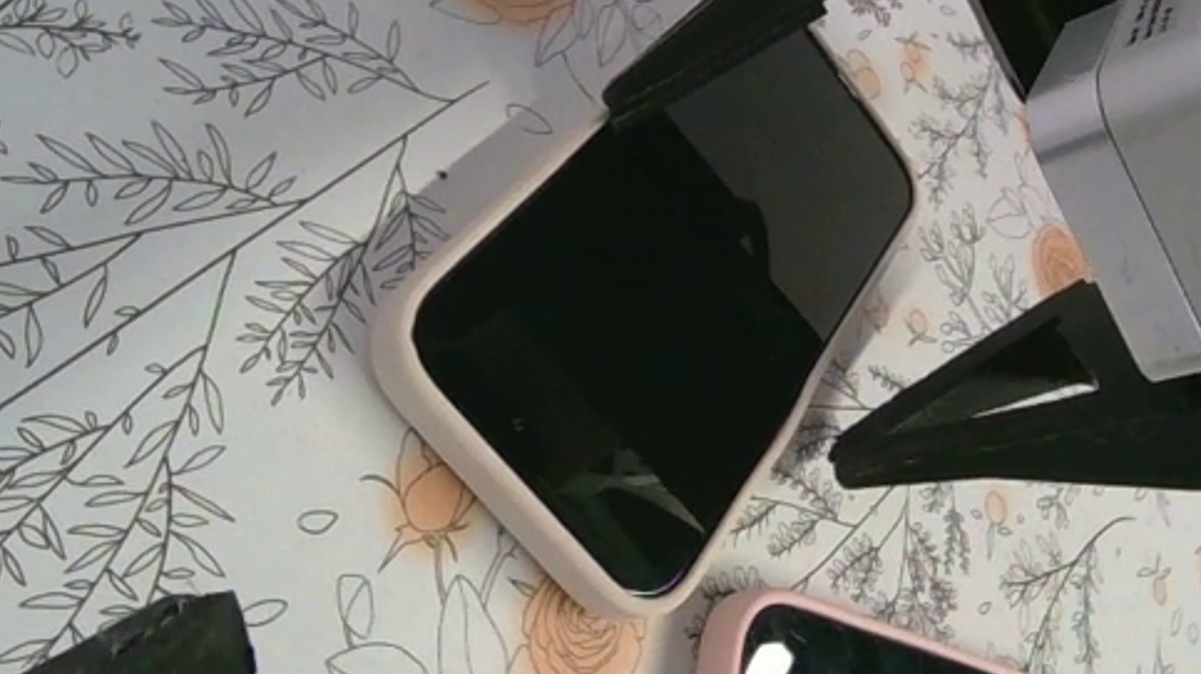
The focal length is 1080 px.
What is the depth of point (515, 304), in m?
0.19
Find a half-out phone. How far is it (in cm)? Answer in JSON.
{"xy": [612, 332], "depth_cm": 20.5}
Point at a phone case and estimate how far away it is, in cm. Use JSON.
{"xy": [525, 152], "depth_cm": 21.7}
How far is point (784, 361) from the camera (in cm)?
23.6
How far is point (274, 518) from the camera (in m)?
0.16
